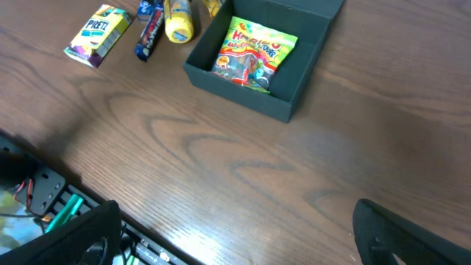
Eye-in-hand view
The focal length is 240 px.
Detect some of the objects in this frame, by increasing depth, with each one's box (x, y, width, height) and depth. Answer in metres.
- dark green box: [183, 0, 160, 122]; 0.425 m
- colorful candy bag: [211, 16, 86, 77]; 0.454 m
- yellow bottle: [164, 0, 30, 43]; 0.484 m
- dark blue candy bar: [135, 1, 29, 61]; 0.498 m
- yellow juice box: [64, 4, 67, 63]; 0.512 m

